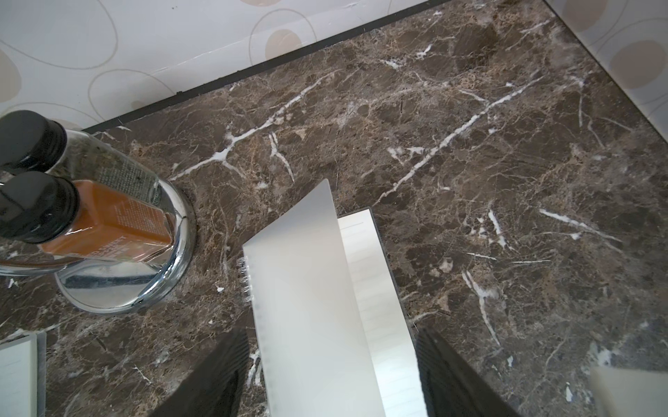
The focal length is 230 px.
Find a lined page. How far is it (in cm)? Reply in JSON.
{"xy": [374, 289], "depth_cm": 24.5}
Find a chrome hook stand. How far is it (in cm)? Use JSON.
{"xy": [145, 289], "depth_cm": 23.6}
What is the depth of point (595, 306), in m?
0.23
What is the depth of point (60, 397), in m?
0.23
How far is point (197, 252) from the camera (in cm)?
26.3
